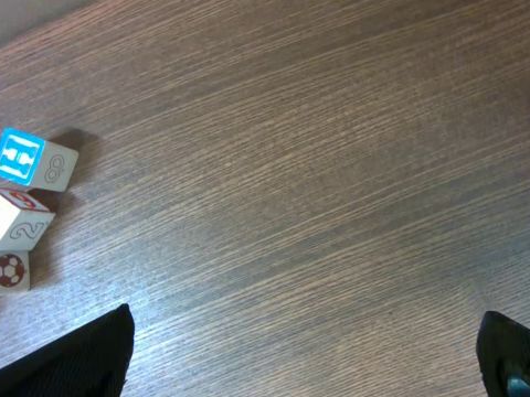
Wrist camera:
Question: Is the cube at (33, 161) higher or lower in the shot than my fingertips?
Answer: Higher

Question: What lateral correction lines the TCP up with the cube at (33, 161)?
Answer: 16.6 centimetres to the left

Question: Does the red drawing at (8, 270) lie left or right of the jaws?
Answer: Left

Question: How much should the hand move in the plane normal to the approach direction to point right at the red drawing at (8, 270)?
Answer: 18.8 centimetres to the left and 6.3 centimetres down

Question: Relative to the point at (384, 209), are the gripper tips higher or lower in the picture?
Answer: Lower

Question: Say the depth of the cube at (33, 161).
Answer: 21.6 centimetres

